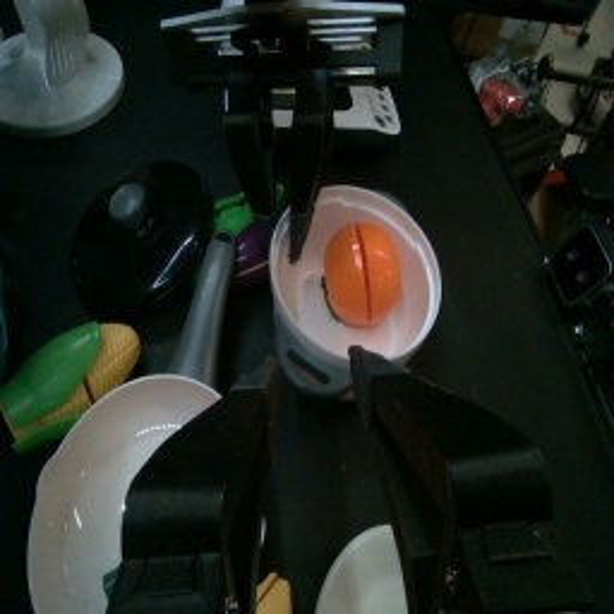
Let me know the depth of the white plate seen at (109,504). Use millimetres. Roughly is fine. Answer in a sentence.

In camera coordinates, the white plate seen at (109,504) has a depth of 224 millimetres.

Find a grey handle. Give the pixel, then the depth in millimetres.

(205,301), 262 millimetres

quick q: the spot at (353,253) under 100 millimetres from the cam? Yes or no?

no

Where in the image do you see an orange ball, and how far from the camera (in millimetres)?

(360,269), 275 millimetres

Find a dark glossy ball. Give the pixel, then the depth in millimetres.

I don't see the dark glossy ball anywhere in the frame.

